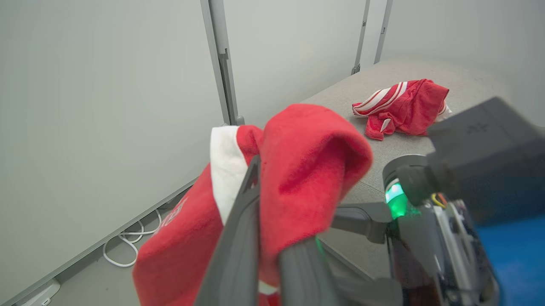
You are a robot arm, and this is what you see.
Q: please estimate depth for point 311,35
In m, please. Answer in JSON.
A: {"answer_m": 0.980}
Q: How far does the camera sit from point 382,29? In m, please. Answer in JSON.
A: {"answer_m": 1.268}
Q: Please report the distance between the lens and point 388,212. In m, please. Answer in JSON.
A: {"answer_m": 0.136}
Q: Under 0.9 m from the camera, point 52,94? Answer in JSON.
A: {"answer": true}
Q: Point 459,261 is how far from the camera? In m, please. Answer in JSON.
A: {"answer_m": 0.088}
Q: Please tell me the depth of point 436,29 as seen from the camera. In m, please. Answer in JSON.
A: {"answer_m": 1.049}
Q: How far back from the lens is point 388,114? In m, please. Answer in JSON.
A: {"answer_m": 0.446}
